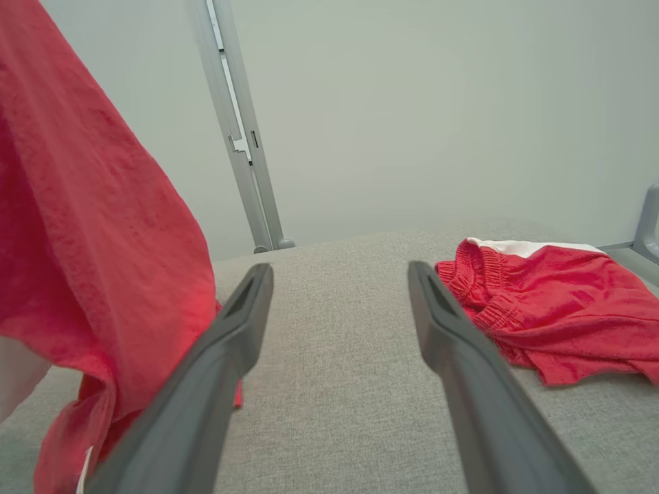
(1) Which sits in front relative to the camera, the spot at pixel (x=222, y=73) or the spot at pixel (x=596, y=145)?
Solution: spot at pixel (x=222, y=73)
(2) How far is the spot at pixel (x=413, y=412) from where the picture was taken? Measure in inches. Round it. Just the number.
Solution: 9
(3) From the camera's point of view, is the spot at pixel (x=189, y=180) or the spot at pixel (x=401, y=447) farther away?
Solution: spot at pixel (x=189, y=180)
